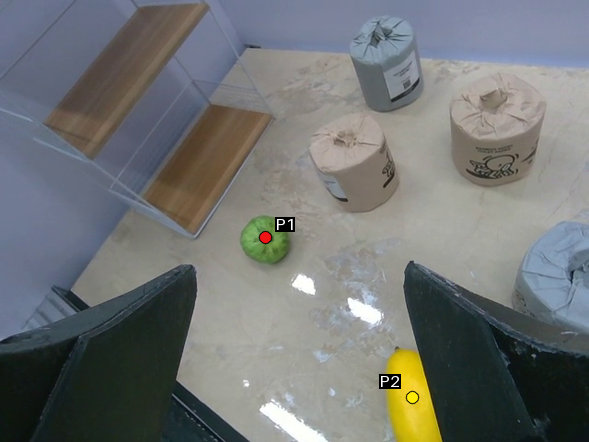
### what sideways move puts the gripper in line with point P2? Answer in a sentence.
To be in line with point P2, the fingertips should slide 11.7 centimeters to the right.

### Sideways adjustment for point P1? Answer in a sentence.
With respect to the gripper tips, the lateral displacement of point P1 is 5.3 centimeters to the left.

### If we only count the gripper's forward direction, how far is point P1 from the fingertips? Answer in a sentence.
Measured along the approach axis, the fingertips are short of point P1 by 24.9 centimeters.

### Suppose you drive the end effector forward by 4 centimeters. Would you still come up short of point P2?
no

